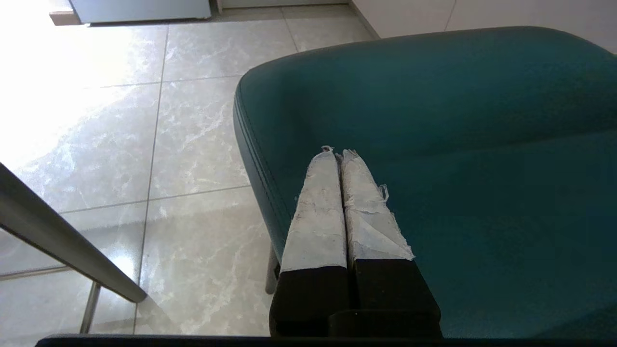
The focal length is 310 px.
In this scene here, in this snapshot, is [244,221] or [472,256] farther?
[244,221]

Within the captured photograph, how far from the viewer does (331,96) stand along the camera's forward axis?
0.972 ft

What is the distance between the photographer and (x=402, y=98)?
0.30 meters

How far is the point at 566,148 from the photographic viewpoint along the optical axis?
0.30m

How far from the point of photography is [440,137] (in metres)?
0.29

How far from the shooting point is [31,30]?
4.723 feet

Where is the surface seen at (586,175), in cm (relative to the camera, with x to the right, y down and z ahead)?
(25.1, -0.1, 27.5)

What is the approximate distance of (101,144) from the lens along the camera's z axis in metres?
1.03

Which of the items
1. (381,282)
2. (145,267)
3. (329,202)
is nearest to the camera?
(381,282)

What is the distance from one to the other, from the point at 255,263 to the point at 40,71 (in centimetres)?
125.2

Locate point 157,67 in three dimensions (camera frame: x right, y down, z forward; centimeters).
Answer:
(-65.0, -46.9, 132.7)

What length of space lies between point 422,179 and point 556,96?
0.604 feet

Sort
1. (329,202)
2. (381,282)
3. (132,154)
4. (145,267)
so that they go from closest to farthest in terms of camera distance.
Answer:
(381,282), (329,202), (145,267), (132,154)

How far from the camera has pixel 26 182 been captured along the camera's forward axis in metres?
0.90

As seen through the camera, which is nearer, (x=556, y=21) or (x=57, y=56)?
(x=556, y=21)

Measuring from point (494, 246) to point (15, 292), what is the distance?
97.1 cm

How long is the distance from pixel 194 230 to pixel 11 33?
1.45 meters

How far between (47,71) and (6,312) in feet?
3.34

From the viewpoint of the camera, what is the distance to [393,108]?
29.4 centimetres

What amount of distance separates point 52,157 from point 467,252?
47.25 inches

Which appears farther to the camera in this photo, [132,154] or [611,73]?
[132,154]

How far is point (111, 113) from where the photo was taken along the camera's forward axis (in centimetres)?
112.6

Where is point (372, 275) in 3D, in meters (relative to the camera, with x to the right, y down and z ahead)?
(0.016, 0.025, 0.077)
